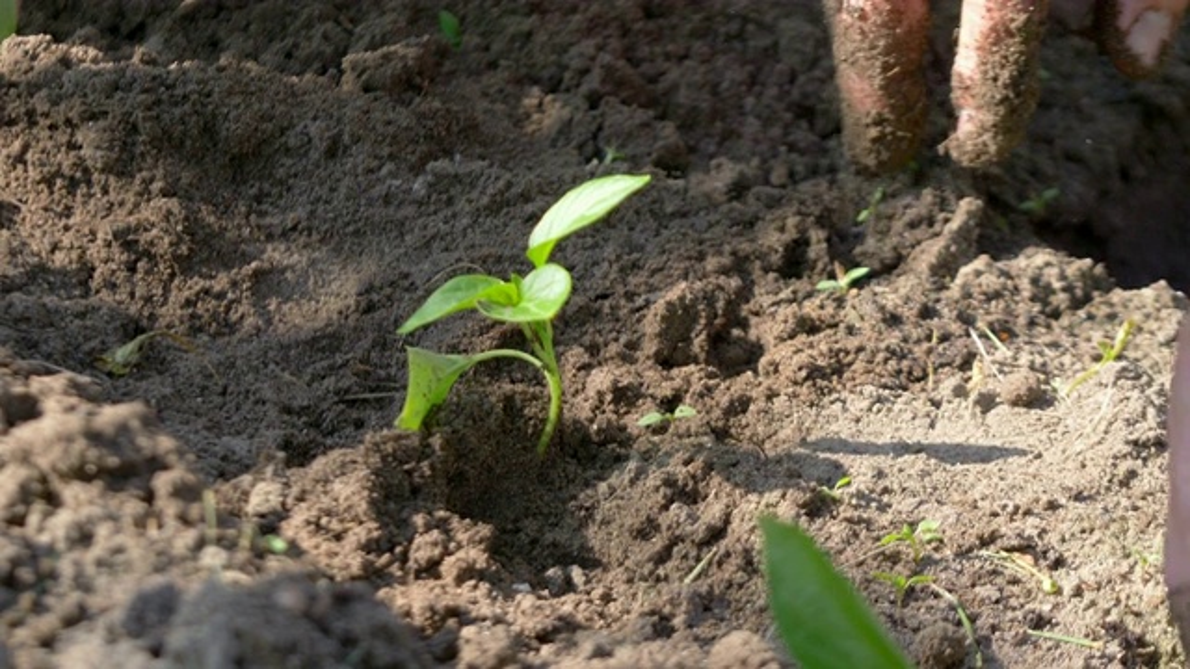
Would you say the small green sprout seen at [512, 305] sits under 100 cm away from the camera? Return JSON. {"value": true}
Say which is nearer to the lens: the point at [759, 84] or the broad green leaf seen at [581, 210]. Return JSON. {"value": "broad green leaf seen at [581, 210]"}
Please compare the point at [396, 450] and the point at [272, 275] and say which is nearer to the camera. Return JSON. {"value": "point at [396, 450]"}
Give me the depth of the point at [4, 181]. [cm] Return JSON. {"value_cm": 52.0}
